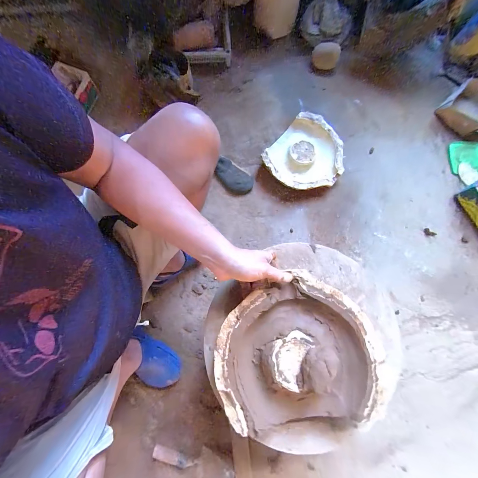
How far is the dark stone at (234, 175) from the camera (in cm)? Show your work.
Opposite edges: (216, 164), (251, 191)
Physical span ≈ 16.5 cm
Span in the image = √((251 - 216)² + (191 - 164)²) = 44 px
Focal length ≈ 210 px
Depth = focal length · physical span / span in the image = 210 · 16.5 / 44 = 78.8 cm
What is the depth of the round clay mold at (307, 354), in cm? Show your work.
Opposite edges: (213, 354), (402, 354)
Physical span ≈ 33.3 cm
Span in the image = 402 - 213 = 189 px
Depth = focal length · physical span / span in the image = 210 · 33.3 / 189 = 37.0 cm
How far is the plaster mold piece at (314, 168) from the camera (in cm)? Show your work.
Opposite edges: (334, 130), (282, 184)
Physical span ≈ 27.6 cm
Span in the image = √((334 - 282)² + (184 - 130)²) = 75 px
Depth = focal length · physical span / span in the image = 210 · 27.6 / 75 = 77.3 cm
